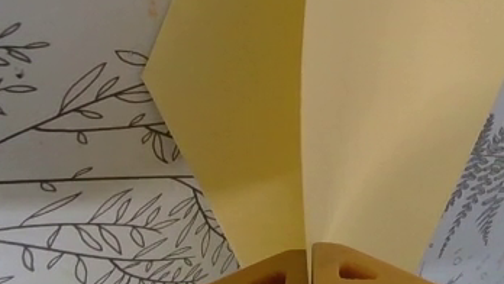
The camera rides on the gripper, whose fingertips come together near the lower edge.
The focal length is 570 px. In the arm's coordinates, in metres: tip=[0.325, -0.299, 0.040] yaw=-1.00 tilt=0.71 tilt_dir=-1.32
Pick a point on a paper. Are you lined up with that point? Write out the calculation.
Paper: pixel (351, 12)
Going straight down, the gripper lands at: (250, 208)
Gap right in the image ~ 0.025 m
Gap up in the image ~ 0.031 m
Image right, in the arm's axes = (cos(yaw), sin(yaw)) = (cos(-1.00), sin(-1.00)) = (0.540, -0.841)
Image up, in the arm's axes = (-sin(yaw), cos(yaw)) = (0.841, 0.540)
Move = gap right * image right + gap up * image up = 0.025 * (0.540, -0.841) + 0.031 * (0.841, 0.540) = (0.040, -0.004) m
Goal = tip + move = (0.325, -0.299) + (0.040, -0.004) = (0.365, -0.303) m
Length of the move = sqrt(0.040**2 + (-0.004)**2) = 0.040 m
Lined up (within 0.02 m)? 0.040 >= 0.02, so no
